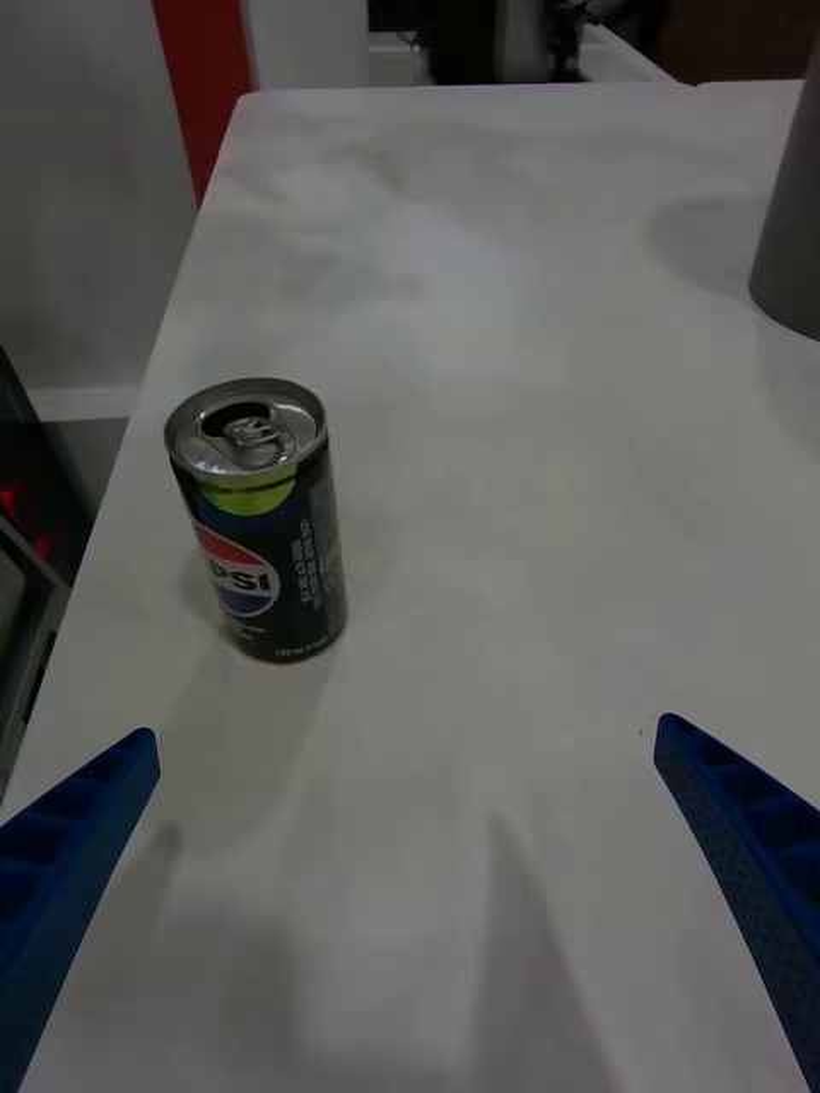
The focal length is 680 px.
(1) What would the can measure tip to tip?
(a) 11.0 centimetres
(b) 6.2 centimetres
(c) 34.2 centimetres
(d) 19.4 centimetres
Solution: (a) 11.0 centimetres
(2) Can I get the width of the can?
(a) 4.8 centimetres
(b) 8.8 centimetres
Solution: (a) 4.8 centimetres
